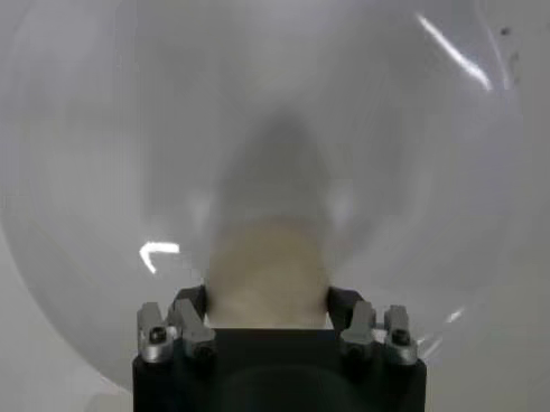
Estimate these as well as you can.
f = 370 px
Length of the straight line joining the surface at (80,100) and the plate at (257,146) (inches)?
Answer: ~4.4 inches
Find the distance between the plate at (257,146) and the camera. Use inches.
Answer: ~9.1 inches
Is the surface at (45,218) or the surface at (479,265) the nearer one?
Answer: the surface at (45,218)
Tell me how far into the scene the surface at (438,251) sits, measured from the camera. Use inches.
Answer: ~10.1 inches
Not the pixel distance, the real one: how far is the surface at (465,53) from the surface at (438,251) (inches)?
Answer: ~5.0 inches
